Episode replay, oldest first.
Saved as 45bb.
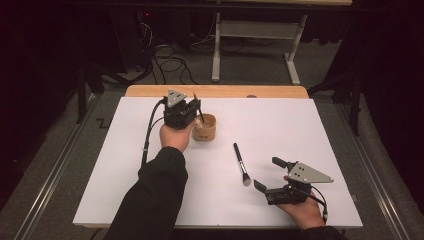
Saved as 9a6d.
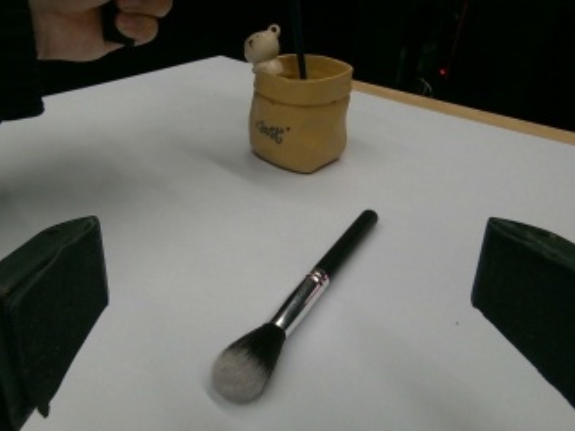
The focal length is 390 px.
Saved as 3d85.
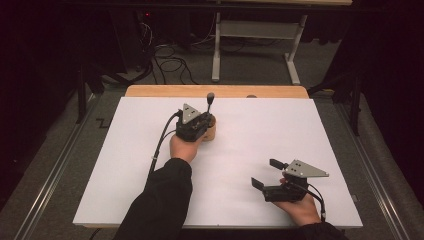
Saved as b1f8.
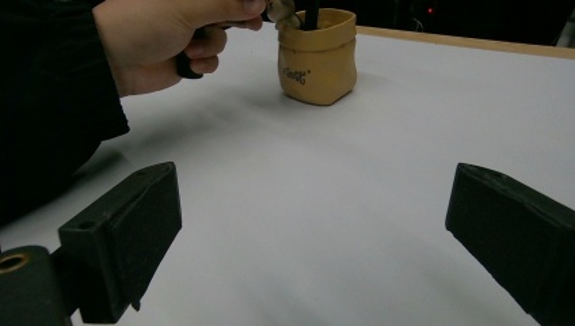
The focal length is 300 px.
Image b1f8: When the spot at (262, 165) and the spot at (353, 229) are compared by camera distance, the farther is the spot at (262, 165).
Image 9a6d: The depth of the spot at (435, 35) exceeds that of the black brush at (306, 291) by 65.4 inches.
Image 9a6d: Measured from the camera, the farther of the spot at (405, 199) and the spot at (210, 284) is the spot at (405, 199).
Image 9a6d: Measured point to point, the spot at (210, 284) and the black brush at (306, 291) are 2.2 inches apart.
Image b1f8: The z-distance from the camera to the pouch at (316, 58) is 10.8 inches.
